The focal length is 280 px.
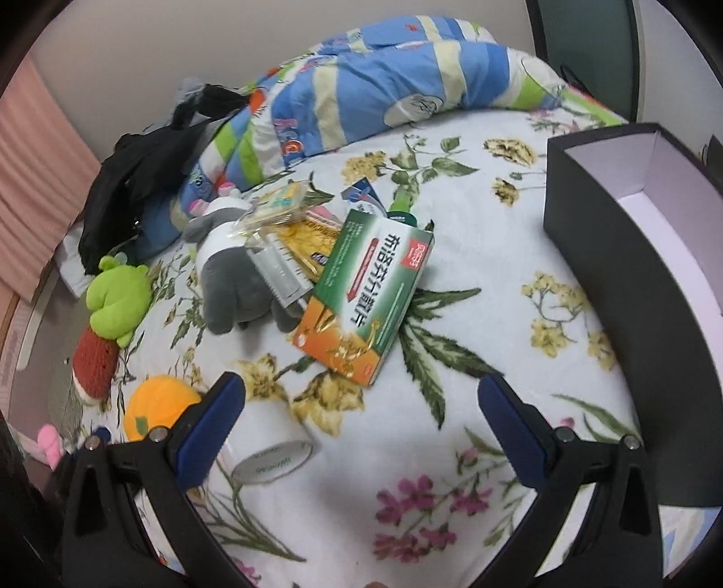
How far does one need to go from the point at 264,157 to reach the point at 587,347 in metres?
0.624

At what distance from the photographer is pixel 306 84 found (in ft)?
1.381

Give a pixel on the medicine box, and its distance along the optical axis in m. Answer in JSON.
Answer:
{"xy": [366, 294], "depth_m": 0.239}

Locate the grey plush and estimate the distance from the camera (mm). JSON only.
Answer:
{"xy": [235, 290], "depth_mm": 272}

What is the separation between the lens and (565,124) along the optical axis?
32.7 centimetres

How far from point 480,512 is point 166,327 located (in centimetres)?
55.2

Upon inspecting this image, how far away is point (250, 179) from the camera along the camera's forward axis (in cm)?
55.1

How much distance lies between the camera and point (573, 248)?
0.204 meters

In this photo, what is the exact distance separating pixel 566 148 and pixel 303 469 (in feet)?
1.254

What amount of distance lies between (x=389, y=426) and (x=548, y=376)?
14.2cm

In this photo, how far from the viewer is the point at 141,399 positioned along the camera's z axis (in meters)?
0.237

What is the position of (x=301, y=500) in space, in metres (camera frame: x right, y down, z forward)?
(-0.057, 0.190, 0.199)

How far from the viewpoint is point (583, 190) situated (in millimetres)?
154

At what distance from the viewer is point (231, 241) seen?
0.294 metres

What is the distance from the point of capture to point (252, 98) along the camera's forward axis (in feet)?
1.787

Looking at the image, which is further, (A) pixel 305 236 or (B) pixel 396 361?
(A) pixel 305 236

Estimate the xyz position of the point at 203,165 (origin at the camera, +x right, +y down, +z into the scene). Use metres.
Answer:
(-0.371, -0.297, 0.514)

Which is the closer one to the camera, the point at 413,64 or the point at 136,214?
the point at 413,64
